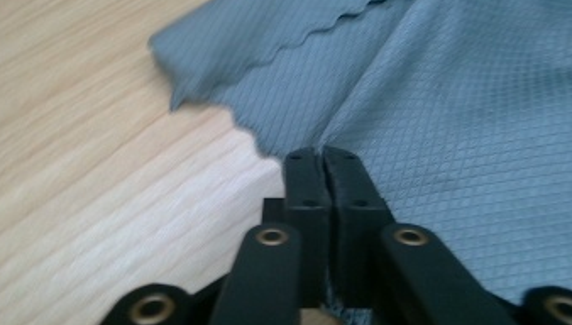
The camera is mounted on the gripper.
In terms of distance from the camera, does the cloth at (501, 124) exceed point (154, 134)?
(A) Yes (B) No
B

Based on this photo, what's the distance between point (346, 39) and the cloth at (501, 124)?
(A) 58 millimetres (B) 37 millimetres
A

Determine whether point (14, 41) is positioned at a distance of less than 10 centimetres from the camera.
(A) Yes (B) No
B

